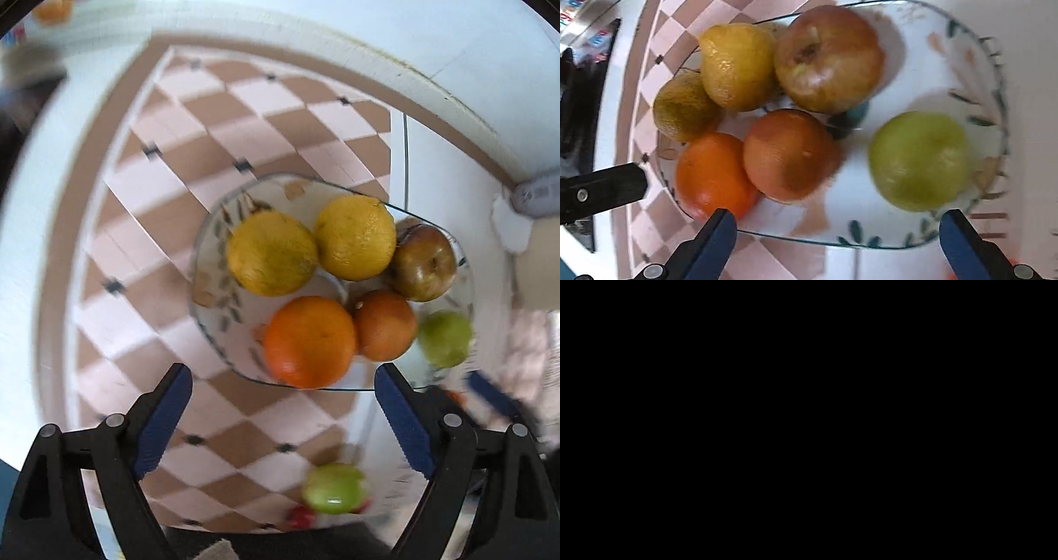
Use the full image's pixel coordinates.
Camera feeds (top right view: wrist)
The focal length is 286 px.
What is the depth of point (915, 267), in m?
0.17
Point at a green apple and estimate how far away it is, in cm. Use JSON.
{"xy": [920, 161], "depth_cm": 12.1}
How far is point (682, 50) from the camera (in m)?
0.28
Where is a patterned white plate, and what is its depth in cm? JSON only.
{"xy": [968, 43], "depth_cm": 15.4}
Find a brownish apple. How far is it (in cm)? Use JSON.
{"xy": [830, 59], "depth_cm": 14.2}
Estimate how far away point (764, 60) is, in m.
0.17
